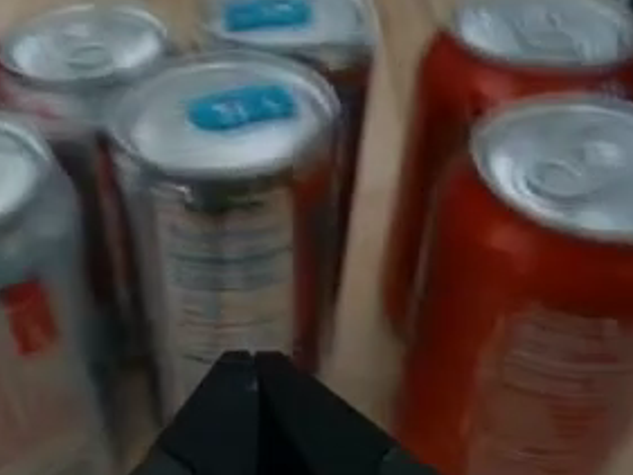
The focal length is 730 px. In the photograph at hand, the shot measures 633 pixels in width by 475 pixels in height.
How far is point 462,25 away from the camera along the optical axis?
0.782ft

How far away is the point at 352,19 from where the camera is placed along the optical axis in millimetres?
215

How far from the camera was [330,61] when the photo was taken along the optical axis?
0.200 metres

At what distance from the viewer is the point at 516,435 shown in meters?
0.199

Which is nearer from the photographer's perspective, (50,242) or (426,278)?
(50,242)

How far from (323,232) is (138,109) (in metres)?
0.052

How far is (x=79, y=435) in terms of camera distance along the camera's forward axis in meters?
0.209

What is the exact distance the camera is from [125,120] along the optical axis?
0.546 ft

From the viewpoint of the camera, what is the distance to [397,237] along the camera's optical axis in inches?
11.55

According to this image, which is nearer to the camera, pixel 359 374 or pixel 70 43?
pixel 70 43

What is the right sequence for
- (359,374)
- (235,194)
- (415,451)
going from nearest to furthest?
(235,194) < (415,451) < (359,374)

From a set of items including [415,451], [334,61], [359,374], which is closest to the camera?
[334,61]

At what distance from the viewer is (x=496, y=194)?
175 millimetres

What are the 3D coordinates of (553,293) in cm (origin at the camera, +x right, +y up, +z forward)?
(5.0, -1.2, 16.9)

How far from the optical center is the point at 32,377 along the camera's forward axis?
18.1cm

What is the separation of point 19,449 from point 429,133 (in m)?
0.161

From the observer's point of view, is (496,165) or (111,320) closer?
(496,165)

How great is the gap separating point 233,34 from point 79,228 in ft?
0.221

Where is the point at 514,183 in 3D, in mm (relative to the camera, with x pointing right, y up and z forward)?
(44, 12, 177)

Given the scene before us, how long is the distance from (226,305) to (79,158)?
0.077m

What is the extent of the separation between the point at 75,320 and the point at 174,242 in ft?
0.161

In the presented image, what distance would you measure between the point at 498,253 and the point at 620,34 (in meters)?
0.103

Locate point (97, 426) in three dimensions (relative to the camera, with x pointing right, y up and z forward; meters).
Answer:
(-0.067, -0.058, 0.216)
